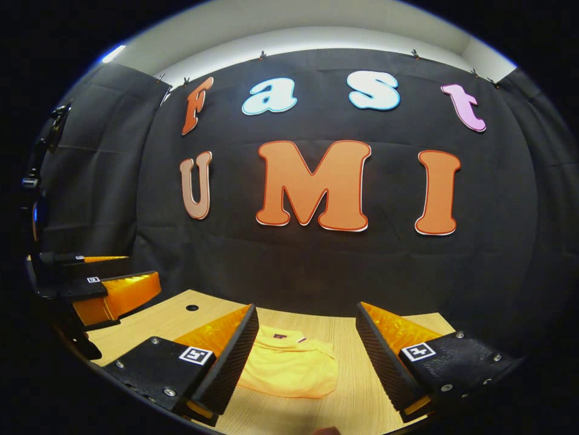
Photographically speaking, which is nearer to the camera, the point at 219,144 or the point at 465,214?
the point at 465,214

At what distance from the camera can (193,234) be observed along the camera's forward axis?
735 mm

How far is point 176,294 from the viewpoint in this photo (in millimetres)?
751

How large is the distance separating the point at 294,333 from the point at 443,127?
2.978 ft

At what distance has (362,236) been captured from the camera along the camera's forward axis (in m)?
0.54

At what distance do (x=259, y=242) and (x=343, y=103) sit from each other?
604 millimetres

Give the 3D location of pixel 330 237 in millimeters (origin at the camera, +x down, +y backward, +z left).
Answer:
(69, -572, -124)

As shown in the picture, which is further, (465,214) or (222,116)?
(222,116)

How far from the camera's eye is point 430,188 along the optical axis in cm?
46.1

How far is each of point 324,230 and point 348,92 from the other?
543mm

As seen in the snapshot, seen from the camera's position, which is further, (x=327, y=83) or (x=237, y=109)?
(x=237, y=109)

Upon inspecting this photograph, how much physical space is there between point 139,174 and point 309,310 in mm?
996

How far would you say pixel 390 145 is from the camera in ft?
1.59

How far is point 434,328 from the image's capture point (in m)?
0.41

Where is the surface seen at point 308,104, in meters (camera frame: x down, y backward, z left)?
(-0.430, -0.549, -0.057)

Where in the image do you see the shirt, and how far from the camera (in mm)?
[289, 369], 329 mm

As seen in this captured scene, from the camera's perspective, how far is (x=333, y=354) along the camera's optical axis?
1.280 feet

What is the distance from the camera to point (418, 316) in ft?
1.70
